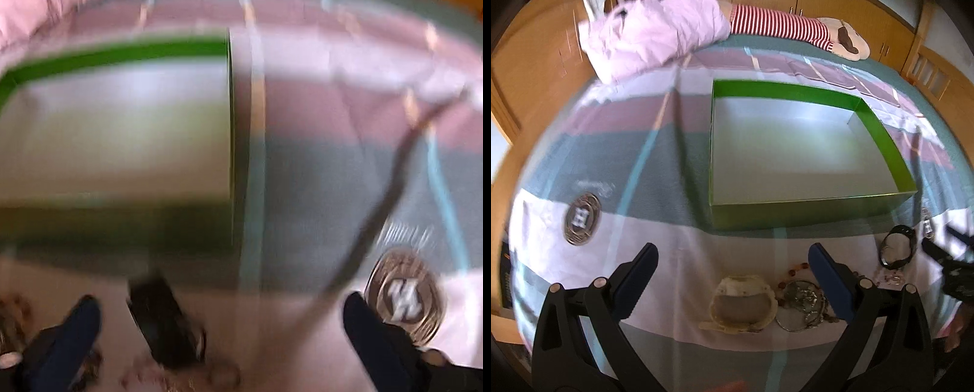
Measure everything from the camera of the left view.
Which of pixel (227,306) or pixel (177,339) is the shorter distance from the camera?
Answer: Pixel (177,339).
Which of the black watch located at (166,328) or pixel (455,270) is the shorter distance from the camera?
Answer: The black watch located at (166,328).
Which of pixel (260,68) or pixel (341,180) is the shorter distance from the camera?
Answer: Pixel (341,180).
